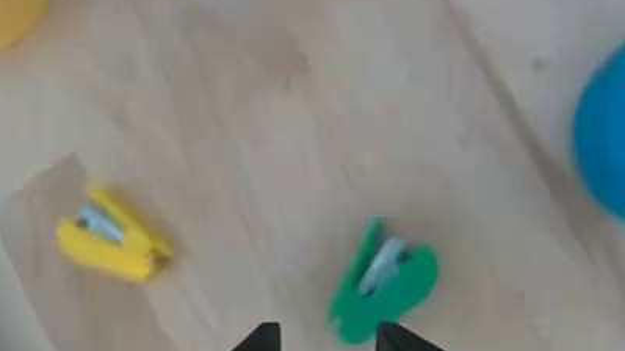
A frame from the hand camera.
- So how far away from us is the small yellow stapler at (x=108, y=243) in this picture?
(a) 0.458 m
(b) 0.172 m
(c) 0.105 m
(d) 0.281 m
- b
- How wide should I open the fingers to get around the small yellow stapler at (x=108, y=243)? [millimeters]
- 24 mm
